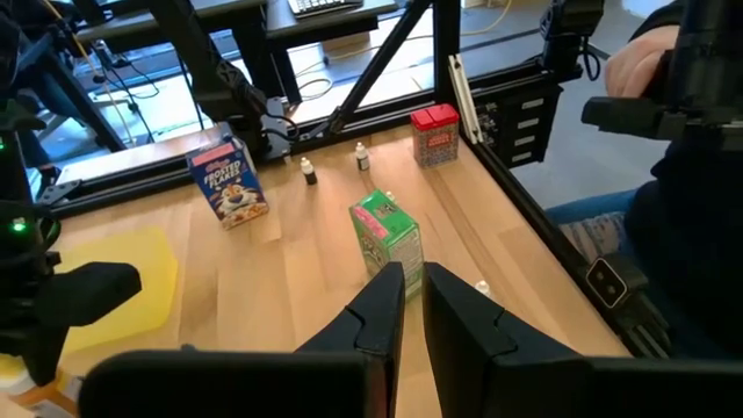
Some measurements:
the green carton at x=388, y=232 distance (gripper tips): 10.1 inches
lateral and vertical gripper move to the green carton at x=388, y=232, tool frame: 0.1 inches to the right / 3.5 inches down
